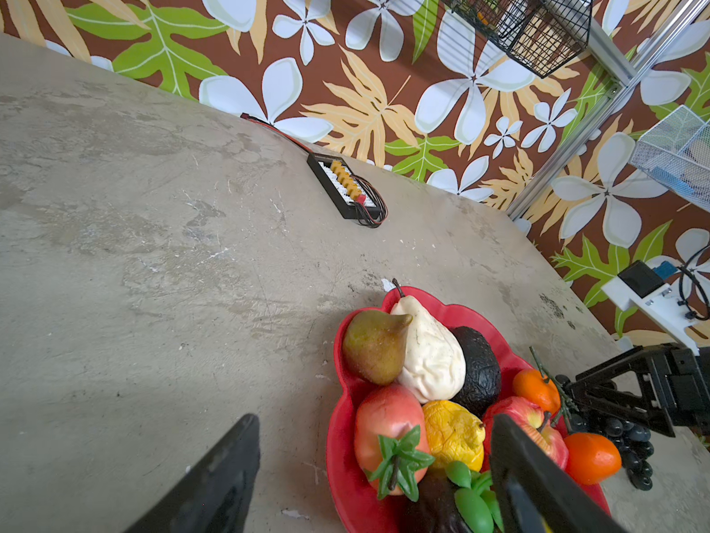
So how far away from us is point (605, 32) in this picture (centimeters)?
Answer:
That's 59.2 cm.
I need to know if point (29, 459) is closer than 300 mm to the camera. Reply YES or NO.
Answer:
YES
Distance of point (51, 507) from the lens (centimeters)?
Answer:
About 15.7 cm.
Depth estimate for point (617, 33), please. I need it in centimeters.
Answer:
It's about 59.7 cm away.
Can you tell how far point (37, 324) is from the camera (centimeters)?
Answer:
I'd estimate 20.5 cm.
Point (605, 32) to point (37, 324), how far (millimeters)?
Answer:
About 967 mm.
